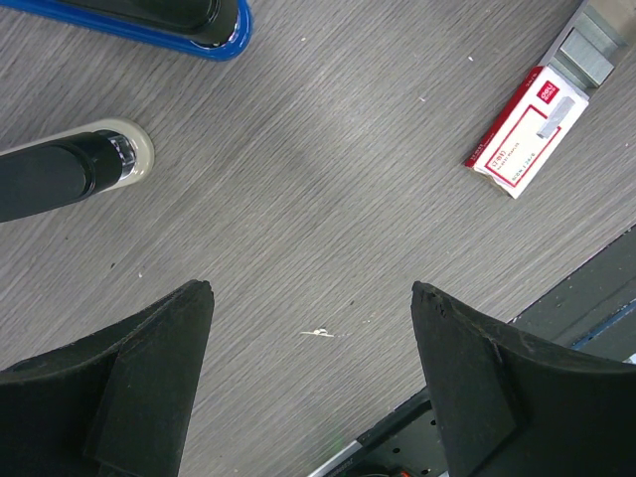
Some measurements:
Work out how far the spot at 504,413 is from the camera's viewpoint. The depth is 3.0 inches.
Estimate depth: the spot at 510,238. Roughly 10.5 inches.
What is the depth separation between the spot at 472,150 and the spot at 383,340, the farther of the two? by 1.8 inches
